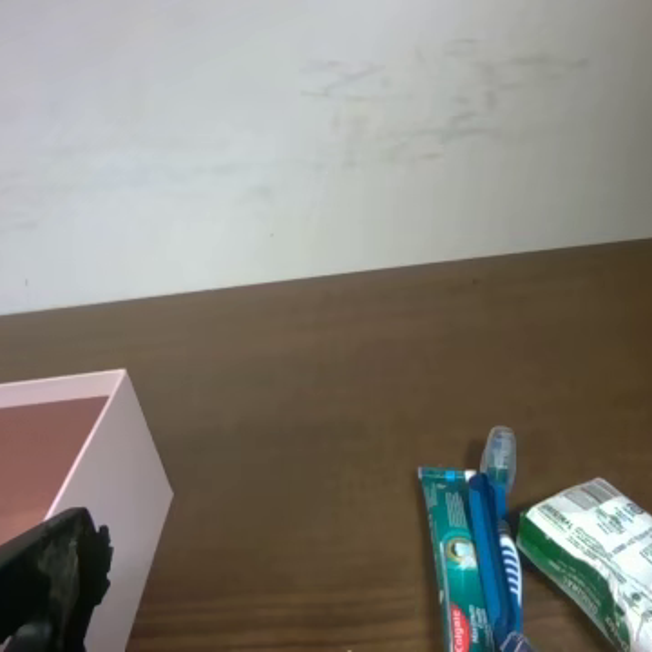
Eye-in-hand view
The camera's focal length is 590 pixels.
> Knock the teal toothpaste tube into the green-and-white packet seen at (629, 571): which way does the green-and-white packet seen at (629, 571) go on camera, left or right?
right
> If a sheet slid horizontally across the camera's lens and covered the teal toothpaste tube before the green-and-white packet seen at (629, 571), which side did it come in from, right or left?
left
